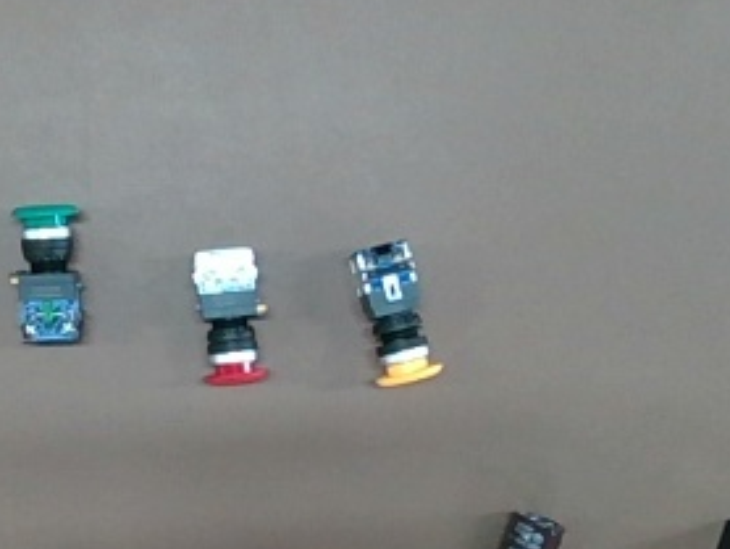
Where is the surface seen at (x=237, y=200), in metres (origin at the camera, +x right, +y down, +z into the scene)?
(-0.076, -0.043, 0.603)

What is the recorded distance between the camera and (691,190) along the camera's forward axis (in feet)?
2.119

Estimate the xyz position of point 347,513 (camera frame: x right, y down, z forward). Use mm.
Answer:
(-11, 147, 618)

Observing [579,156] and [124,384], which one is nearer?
[124,384]

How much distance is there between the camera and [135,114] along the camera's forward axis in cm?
59.2

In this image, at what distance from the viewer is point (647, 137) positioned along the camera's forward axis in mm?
640

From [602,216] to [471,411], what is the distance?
13.7 cm

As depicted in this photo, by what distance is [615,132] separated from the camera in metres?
0.637

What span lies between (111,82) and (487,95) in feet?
0.715

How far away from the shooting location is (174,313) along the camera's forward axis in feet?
1.964

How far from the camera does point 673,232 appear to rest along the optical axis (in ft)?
2.116

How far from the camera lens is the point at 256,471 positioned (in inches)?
23.96

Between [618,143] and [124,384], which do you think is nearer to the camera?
[124,384]

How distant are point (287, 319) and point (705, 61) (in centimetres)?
28.3

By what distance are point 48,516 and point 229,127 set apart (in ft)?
0.845

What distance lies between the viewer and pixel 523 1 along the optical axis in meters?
0.626

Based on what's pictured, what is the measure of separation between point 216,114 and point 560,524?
31.5 cm

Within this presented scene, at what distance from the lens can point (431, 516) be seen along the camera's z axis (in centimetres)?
62.7

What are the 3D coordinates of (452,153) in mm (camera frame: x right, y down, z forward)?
(49, -69, 622)

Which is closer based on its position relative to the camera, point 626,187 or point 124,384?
point 124,384

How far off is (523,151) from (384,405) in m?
0.170
